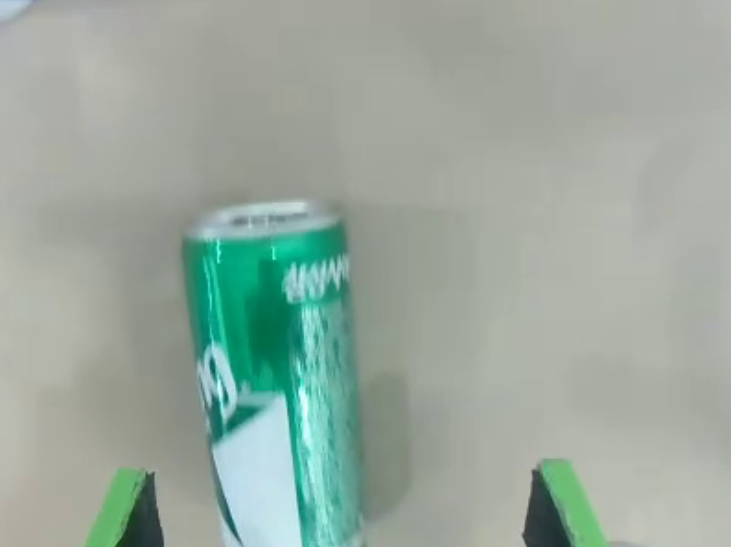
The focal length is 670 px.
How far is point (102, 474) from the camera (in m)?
0.274
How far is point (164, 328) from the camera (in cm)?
24.8
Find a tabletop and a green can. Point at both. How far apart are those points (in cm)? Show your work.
Tabletop: at (639, 126), depth: about 19.2 cm
Green can: at (273, 384), depth: about 19.4 cm
Difference across the image: about 14.2 cm
Depth difference = 19.4 - 19.2 = 0.2 cm
Straight-line distance = sqrt(difference across the image^2 + depth difference^2) = sqrt(14.2^2 + 0.2^2) = 14.2 cm
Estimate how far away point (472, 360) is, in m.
0.225
